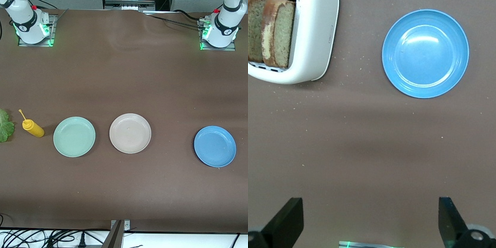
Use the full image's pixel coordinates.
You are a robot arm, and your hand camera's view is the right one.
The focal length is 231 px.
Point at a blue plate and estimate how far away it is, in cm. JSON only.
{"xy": [426, 53], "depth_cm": 54.2}
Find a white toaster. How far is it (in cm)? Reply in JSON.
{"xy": [315, 26], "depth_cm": 40.6}
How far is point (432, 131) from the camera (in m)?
0.593
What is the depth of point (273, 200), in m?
0.653
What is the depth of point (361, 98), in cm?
57.7
